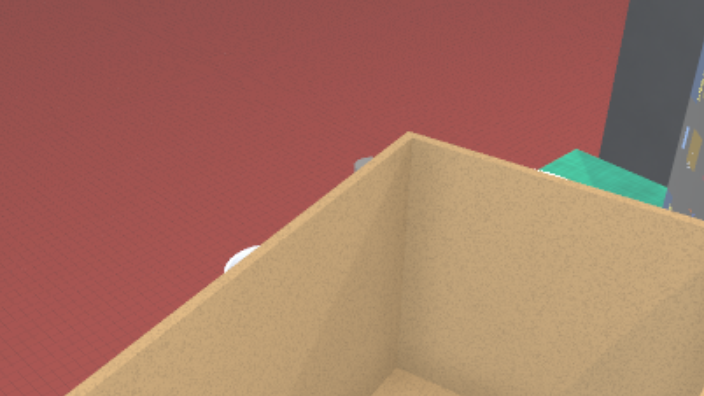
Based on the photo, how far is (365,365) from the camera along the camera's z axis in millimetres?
719

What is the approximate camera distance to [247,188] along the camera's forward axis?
2.222m

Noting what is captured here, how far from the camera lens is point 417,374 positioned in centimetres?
76.9

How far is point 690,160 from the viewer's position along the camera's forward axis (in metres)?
0.873

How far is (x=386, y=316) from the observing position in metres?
0.726

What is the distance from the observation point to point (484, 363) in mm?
724

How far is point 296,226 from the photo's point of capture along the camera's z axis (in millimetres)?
564

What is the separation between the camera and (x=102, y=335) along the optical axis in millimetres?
1746

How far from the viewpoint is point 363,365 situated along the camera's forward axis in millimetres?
716

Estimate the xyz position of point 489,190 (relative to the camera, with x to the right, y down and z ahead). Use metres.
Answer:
(0.096, -0.005, 0.651)
